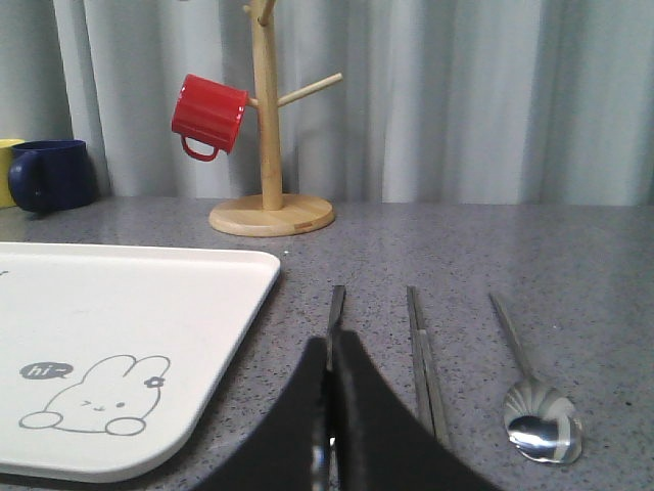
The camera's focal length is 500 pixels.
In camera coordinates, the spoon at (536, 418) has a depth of 0.251 metres.
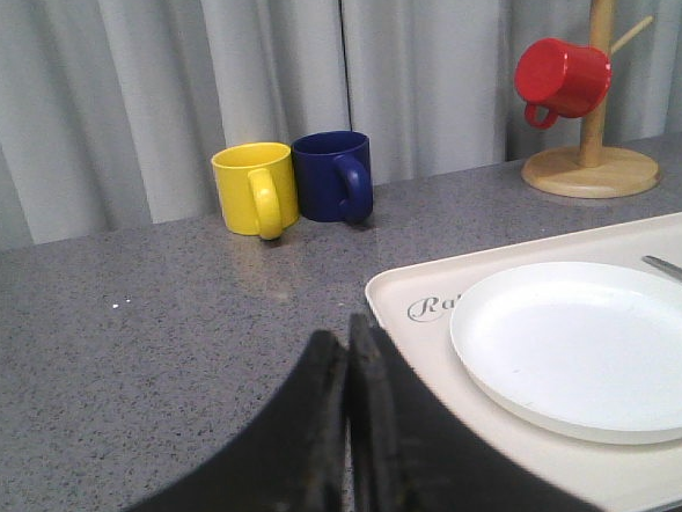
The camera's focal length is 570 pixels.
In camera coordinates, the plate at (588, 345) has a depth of 0.400 metres.
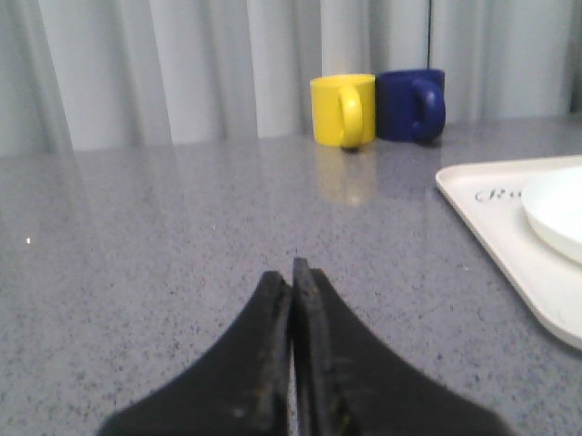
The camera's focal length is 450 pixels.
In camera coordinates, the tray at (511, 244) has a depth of 0.328 metres.
